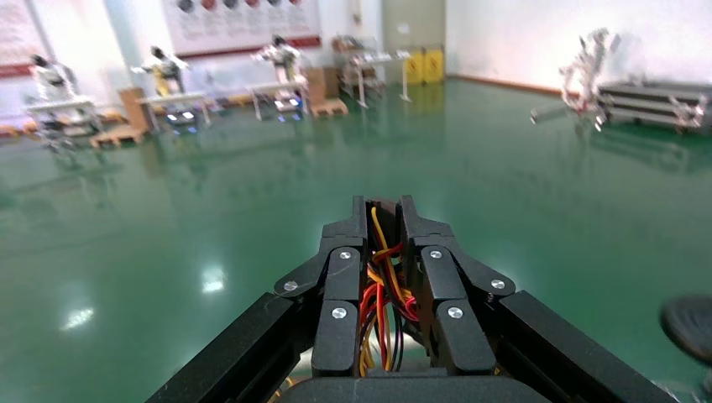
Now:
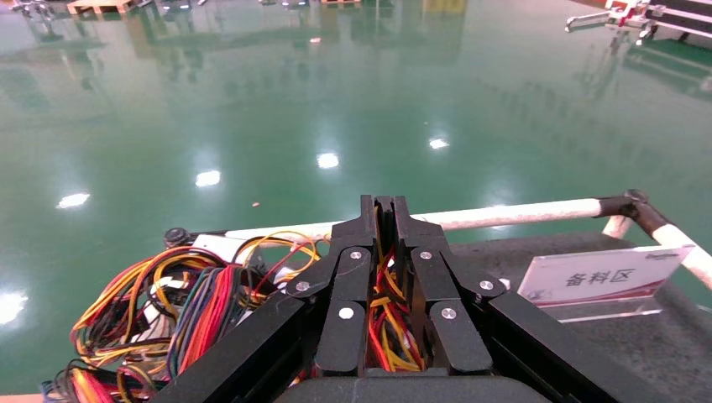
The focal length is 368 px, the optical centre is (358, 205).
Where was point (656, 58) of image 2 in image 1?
[618, 140]
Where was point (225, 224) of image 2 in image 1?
hidden
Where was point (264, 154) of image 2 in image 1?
[262, 259]
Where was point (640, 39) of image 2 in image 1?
[599, 125]
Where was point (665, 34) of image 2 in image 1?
[620, 120]
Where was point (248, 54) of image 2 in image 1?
[249, 165]
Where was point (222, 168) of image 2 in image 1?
[223, 276]
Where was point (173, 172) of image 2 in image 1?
[178, 283]
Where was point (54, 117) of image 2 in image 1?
[72, 237]
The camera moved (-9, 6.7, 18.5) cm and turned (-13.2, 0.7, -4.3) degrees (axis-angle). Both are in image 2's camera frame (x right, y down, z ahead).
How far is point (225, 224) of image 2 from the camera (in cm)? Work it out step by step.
In image 1: hidden, so can't triangulate
Depth ≈ 186.1 cm
